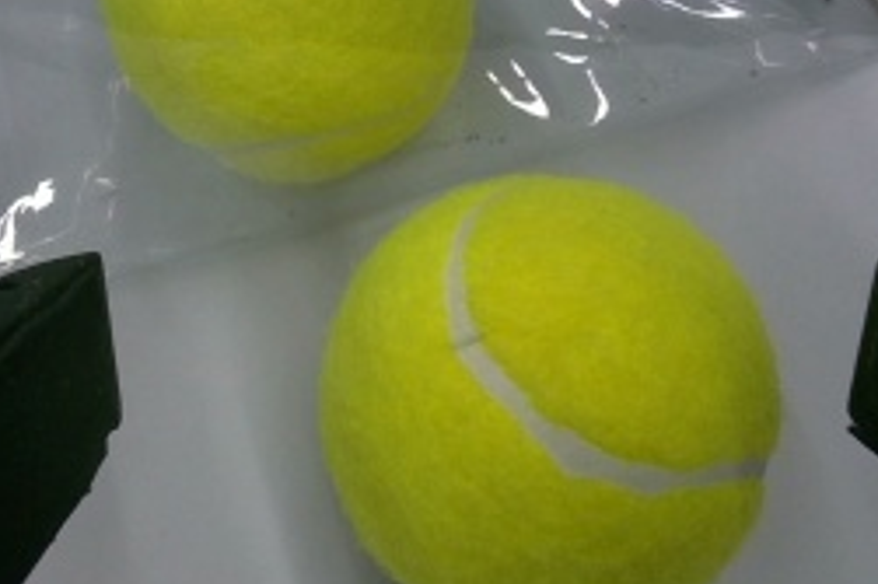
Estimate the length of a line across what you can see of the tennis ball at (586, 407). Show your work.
True size ≈ 5.9 cm
Endpoints: (323, 407), (778, 407)
Size in pixels = 778 - 323 = 455 px
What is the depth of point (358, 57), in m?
0.115
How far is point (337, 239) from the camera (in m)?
0.160
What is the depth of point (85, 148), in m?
0.169
